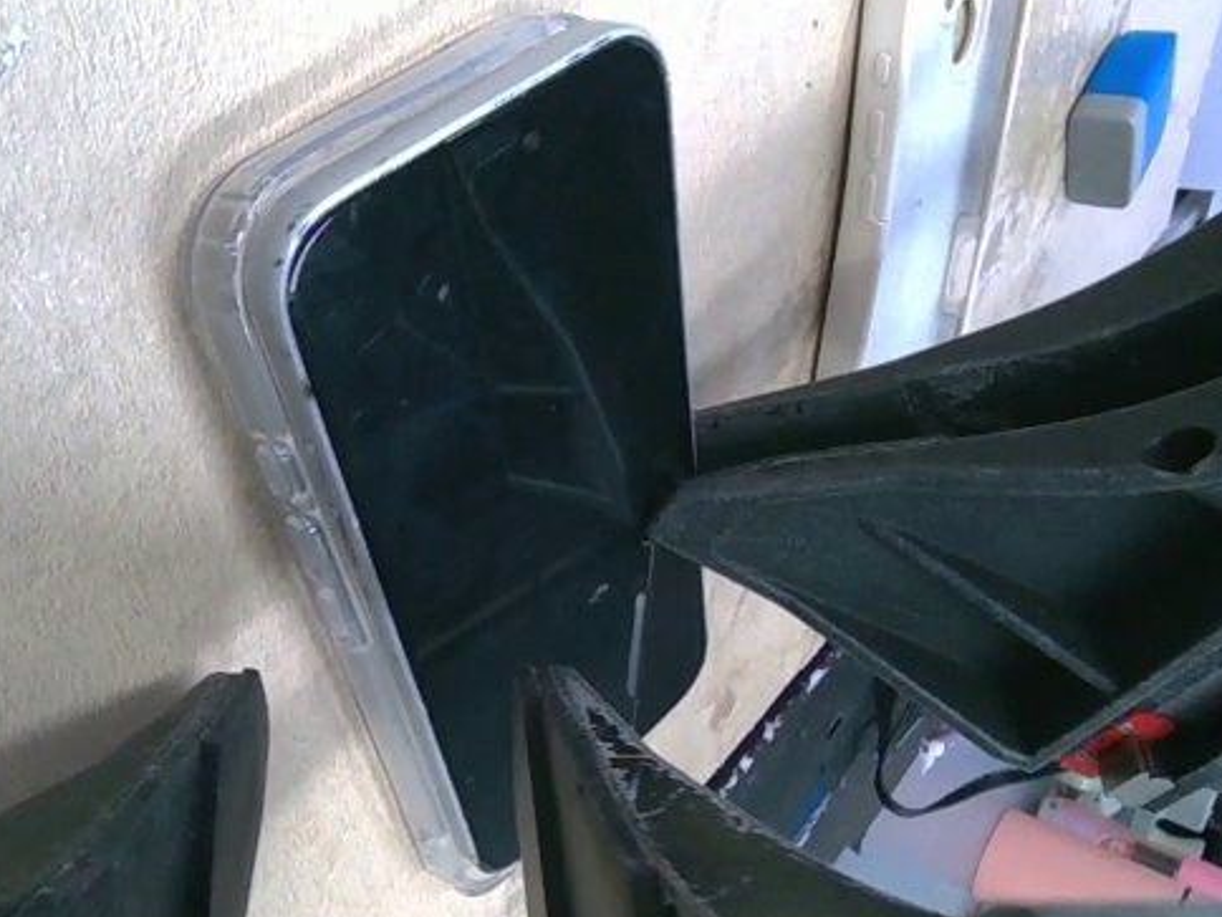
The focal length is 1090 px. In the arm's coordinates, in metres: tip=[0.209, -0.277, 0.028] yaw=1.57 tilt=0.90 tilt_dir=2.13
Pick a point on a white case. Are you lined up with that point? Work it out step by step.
White case: pixel (943, 94)
Spot straight below the gripper: (284, 632)
Offset right in the image ≈ 0.215 m
Offset up in the image ≈ 0.072 m
Image right, in the arm's axes = (cos(yaw), sin(yaw)) = (cos(1.57), sin(1.57)) = (0.001, 1.000)
Image up, in the arm's axes = (-sin(yaw), cos(yaw)) = (-1.000, 0.001)
Move = offset right × image right + offset up × image up = 0.215 × (0.001, 1.000) + 0.072 × (-1.000, 0.001) = (-0.072, 0.215) m
Target = tip + move = (0.209, -0.277) + (-0.072, 0.215) = (0.137, -0.062) m
Distance to move = √((-0.072)² + 0.215²) = 0.227 m
Lined up (within 0.02 m)? 0.227 ≥ 0.02, so no
